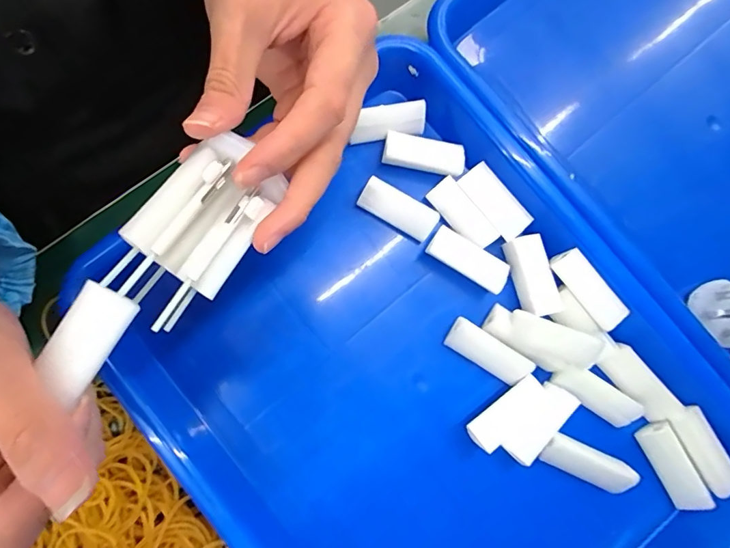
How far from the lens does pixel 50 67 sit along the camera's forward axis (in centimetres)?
16.6

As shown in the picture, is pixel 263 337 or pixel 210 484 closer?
pixel 210 484

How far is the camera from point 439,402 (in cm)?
25.2

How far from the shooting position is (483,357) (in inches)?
9.94

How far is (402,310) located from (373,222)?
0.054 metres

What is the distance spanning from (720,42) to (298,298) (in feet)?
1.085

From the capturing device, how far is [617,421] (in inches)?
10.19

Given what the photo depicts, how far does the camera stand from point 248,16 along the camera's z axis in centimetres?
15.8

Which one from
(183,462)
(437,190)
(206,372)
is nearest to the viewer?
(183,462)

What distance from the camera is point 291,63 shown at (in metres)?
0.203

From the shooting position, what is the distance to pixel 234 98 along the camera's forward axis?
0.159 metres

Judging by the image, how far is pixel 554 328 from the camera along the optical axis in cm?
24.3

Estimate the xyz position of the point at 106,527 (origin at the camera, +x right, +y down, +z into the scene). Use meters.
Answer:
(-0.125, 0.122, 0.204)

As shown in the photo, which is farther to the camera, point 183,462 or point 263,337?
point 263,337

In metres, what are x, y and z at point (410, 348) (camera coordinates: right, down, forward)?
(0.025, 0.042, 0.255)

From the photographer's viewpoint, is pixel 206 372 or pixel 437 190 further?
pixel 437 190

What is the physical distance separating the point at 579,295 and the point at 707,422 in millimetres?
96

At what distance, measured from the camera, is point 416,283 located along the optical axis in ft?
0.854

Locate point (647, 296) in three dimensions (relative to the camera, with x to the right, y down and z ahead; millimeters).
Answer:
(151, 12, 253)

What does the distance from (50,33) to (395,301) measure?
0.655 feet

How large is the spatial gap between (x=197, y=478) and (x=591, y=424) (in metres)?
0.217

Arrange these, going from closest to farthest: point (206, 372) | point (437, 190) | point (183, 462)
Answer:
point (183, 462), point (206, 372), point (437, 190)

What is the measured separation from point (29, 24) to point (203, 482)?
207mm
